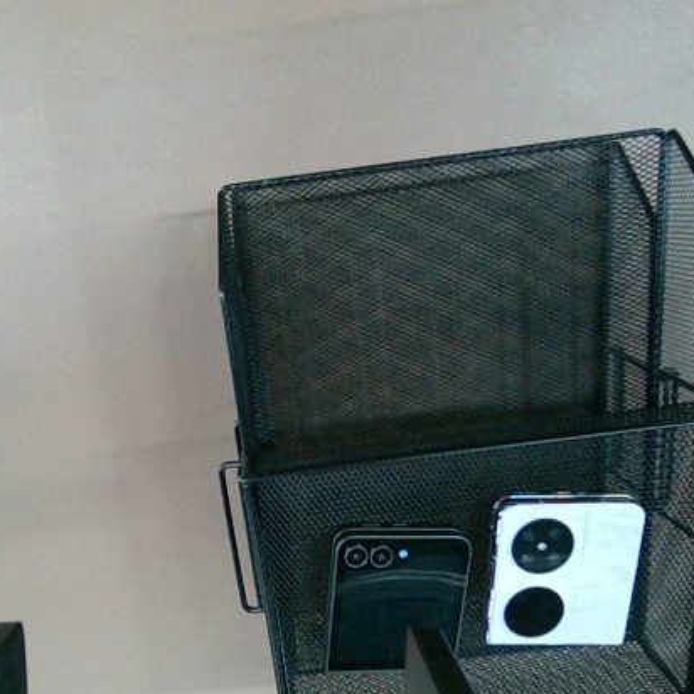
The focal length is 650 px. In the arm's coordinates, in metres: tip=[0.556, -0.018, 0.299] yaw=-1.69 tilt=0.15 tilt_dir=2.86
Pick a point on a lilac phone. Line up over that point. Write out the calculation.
Lilac phone: at (565, 571)
Spot straight below the gripper: (249, 425)
Gap right in the picture ≈ 0.165 m
Gap up in the picture ≈ -0.073 m
Picture right, in the arm's axes = (cos(yaw), sin(yaw)) = (cos(-1.69), sin(-1.69)) = (-0.119, -0.993)
Picture up, in the arm's axes = (-sin(yaw), cos(yaw)) = (0.993, -0.119)
Move = gap right · picture right + gap up · picture up = 0.165 · (-0.119, -0.993) + (-0.073) · (0.993, -0.119) = (-0.092, -0.155) m
Goal = tip + move = (0.556, -0.018) + (-0.092, -0.155) = (0.464, -0.173) m
Distance to move = √((-0.092)² + (-0.155)²) = 0.180 m
Lined up to begin with (within 0.02 m)? 0.180 ≥ 0.02, so no
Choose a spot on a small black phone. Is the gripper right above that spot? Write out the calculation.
Small black phone: at (396, 597)
Spot straight below the gripper: (249, 425)
Gap right in the picture ≈ 0.077 m
Gap up in the picture ≈ -0.084 m
Picture right, in the arm's axes = (cos(yaw), sin(yaw)) = (cos(-1.69), sin(-1.69)) = (-0.119, -0.993)
Picture up, in the arm's axes = (-sin(yaw), cos(yaw)) = (0.993, -0.119)
Move = gap right · picture right + gap up · picture up = 0.077 · (-0.119, -0.993) + (-0.084) · (0.993, -0.119) = (-0.093, -0.066) m
Goal = tip + move = (0.556, -0.018) + (-0.093, -0.066) = (0.463, -0.084) m
Distance to move = √((-0.093)² + (-0.066)²) = 0.114 m
Lined up (within 0.02 m)? 0.114 ≥ 0.02, so no
